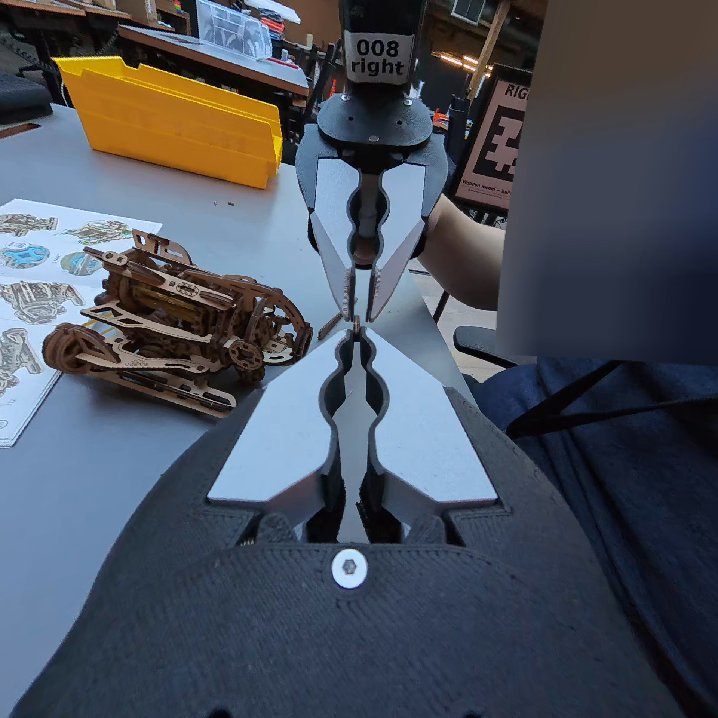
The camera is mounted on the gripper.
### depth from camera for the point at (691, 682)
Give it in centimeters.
14.6 centimeters

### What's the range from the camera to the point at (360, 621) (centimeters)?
4.4 centimeters

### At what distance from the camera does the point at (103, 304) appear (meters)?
0.188 meters

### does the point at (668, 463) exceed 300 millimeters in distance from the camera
no

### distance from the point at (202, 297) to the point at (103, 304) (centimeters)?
6.5 centimeters

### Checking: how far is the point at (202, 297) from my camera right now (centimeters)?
18.2 centimeters

